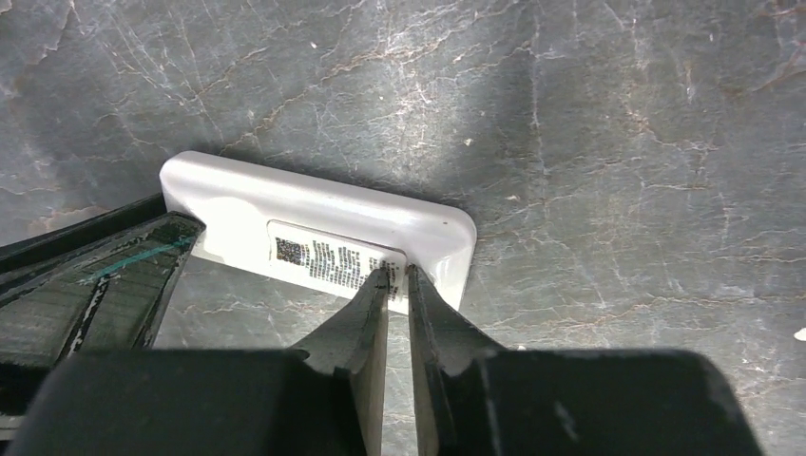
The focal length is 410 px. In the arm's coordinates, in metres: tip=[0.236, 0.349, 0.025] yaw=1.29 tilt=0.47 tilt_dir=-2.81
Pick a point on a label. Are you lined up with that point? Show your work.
Label: at (327, 259)
Where the gripper would land: (399, 272)
Offset right in the picture: about -0.028 m
Offset up in the picture: about 0.001 m
Picture right, in the arm's axes = (cos(yaw), sin(yaw)) = (cos(1.29), sin(1.29)) = (0.277, 0.961)
Picture up, in the arm's axes = (-sin(yaw), cos(yaw)) = (-0.961, 0.277)
Move = offset right * picture right + offset up * picture up = -0.028 * (0.277, 0.961) + 0.001 * (-0.961, 0.277) = (-0.009, -0.027) m
Target = tip + move = (0.236, 0.349) + (-0.009, -0.027) = (0.227, 0.322) m
Distance to move = sqrt((-0.009)^2 + (-0.027)^2) = 0.028 m
Lined up (within 0.02 m)? 0.028 >= 0.02, so no
